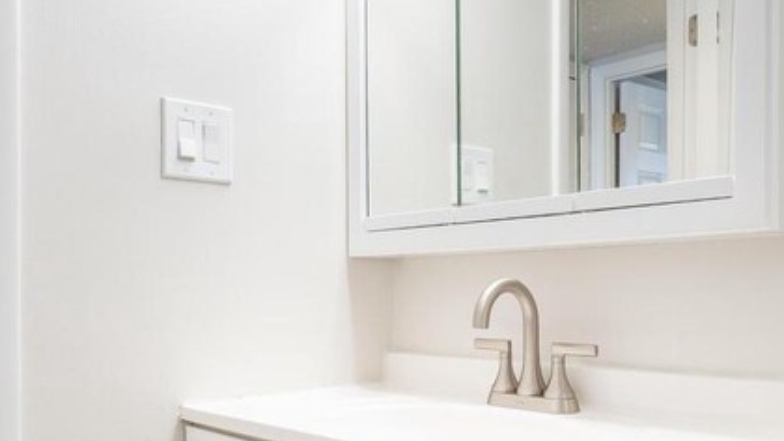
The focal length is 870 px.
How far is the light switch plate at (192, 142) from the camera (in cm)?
141.7
